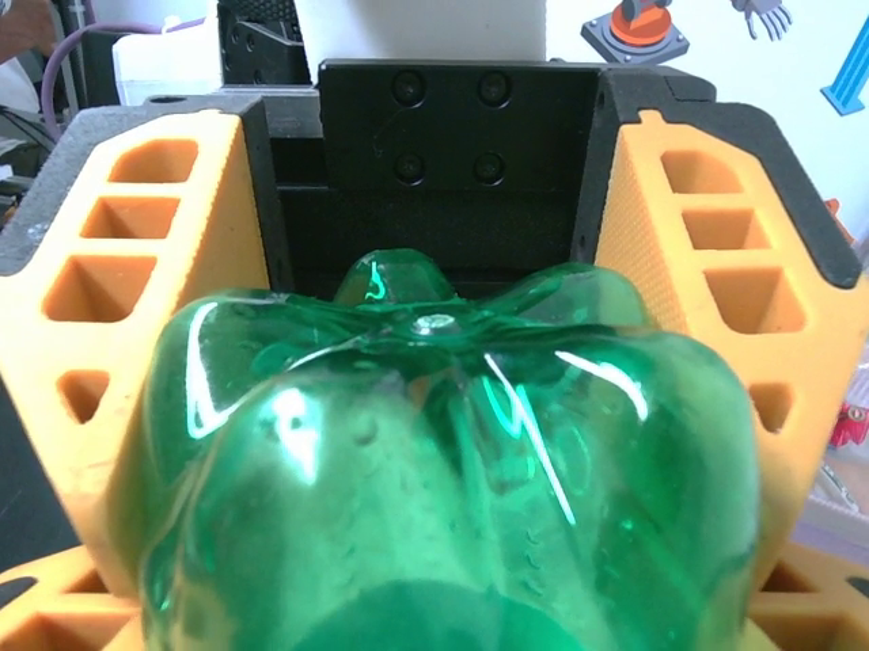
Operator: Aligning with the green bottle near (394, 467). Lateral correction? Vertical correction, in centimeters? Leave out the unit. Positive means right and down.
Robot: [-0.5, -3.6]
Operator: The green bottle near (394, 467) is how far from the camera, in centimeters? Leave out the unit.
Robot: 5.3
